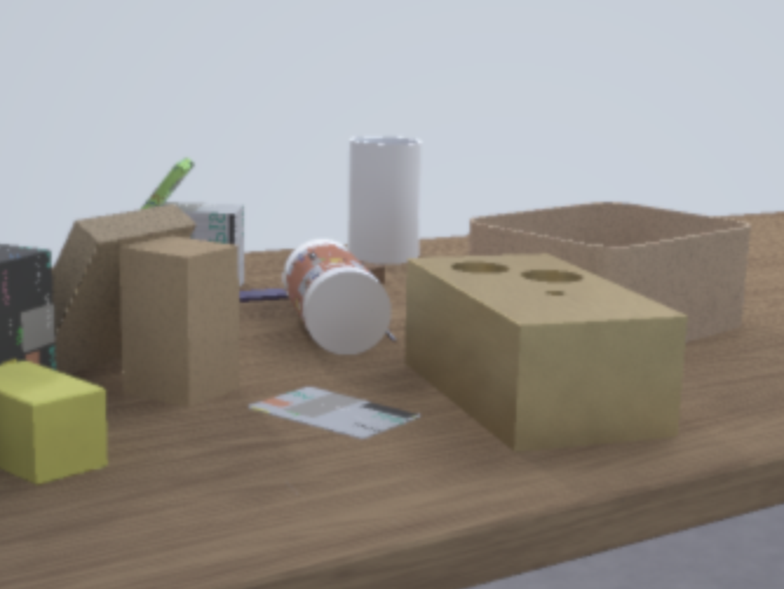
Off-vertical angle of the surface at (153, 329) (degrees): 0
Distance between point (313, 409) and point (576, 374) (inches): 6
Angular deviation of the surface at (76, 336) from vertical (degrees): 31
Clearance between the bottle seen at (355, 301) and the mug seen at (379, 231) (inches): 6
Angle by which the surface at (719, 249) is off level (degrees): 90
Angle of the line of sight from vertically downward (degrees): 78
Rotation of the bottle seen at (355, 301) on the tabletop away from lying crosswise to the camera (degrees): 78
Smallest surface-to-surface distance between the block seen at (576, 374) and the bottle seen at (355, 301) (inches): 1
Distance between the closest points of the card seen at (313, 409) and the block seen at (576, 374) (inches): 1
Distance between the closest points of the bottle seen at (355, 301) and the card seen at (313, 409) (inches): 3
